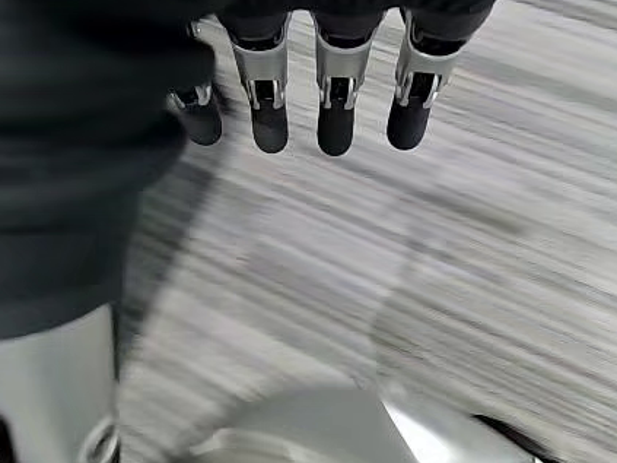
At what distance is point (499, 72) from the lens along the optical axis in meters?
0.633

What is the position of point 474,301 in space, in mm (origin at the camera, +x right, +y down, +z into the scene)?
(207, 88, 576)

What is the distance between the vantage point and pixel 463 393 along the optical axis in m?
0.557

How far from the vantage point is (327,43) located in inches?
5.25

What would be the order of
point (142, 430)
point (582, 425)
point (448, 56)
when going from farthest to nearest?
point (142, 430)
point (582, 425)
point (448, 56)

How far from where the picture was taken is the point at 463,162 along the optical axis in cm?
61.3

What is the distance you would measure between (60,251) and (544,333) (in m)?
0.604

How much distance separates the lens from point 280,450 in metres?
0.149

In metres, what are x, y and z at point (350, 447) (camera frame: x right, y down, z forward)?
(0.014, 0.075, 0.160)

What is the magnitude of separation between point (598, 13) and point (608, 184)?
0.243 metres

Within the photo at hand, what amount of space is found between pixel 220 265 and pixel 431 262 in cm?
28.4

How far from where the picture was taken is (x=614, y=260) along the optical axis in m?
0.564

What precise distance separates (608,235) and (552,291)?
0.099 metres

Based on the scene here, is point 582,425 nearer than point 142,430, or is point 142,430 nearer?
point 582,425

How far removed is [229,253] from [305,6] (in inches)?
22.31

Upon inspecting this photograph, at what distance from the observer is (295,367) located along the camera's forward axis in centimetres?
59.6

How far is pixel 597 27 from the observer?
0.629m

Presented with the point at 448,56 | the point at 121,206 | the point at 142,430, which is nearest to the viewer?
the point at 121,206

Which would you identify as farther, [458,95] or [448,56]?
[458,95]

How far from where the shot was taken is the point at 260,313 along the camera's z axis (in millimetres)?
616

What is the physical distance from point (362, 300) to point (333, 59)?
0.479m

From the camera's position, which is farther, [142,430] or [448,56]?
[142,430]

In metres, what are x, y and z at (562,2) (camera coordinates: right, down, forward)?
(0.350, -0.316, 0.644)
